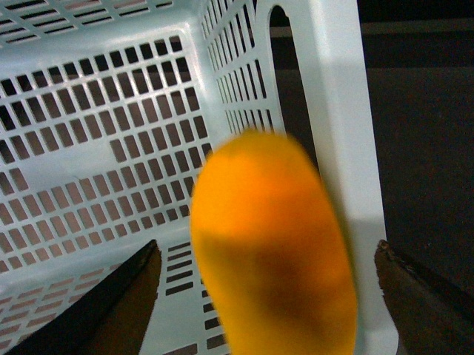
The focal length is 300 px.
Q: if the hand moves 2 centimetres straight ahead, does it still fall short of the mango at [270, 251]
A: no
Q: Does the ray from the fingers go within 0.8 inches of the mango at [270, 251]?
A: yes
